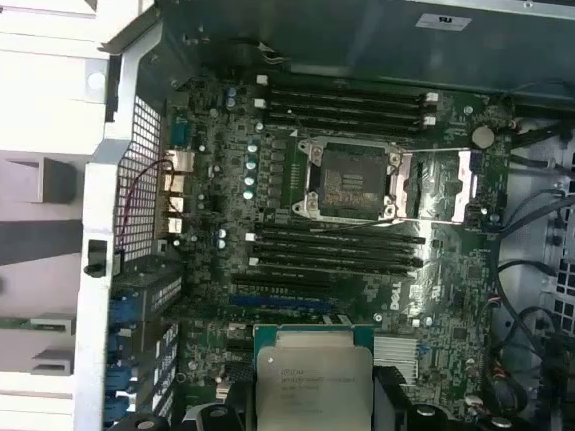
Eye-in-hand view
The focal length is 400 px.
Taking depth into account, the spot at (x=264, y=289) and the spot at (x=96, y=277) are 0.175 metres apart.
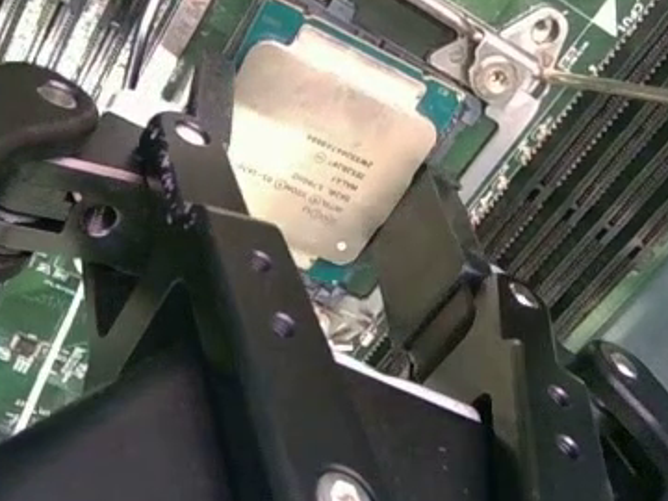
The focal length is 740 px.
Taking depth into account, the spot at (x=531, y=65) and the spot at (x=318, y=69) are 0.044 metres apart.
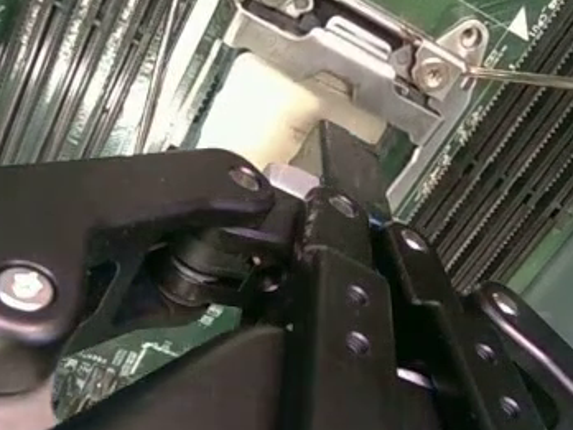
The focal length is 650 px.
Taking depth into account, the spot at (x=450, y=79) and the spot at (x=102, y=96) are 0.092 metres apart.
